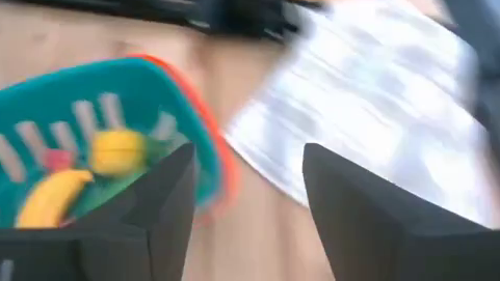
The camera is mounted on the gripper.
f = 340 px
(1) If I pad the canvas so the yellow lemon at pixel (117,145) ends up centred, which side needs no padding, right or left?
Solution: right
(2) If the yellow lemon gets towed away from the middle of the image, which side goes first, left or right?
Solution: left
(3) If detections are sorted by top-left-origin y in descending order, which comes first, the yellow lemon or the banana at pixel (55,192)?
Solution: the banana
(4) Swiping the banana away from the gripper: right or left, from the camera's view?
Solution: left
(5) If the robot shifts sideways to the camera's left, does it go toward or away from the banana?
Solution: toward
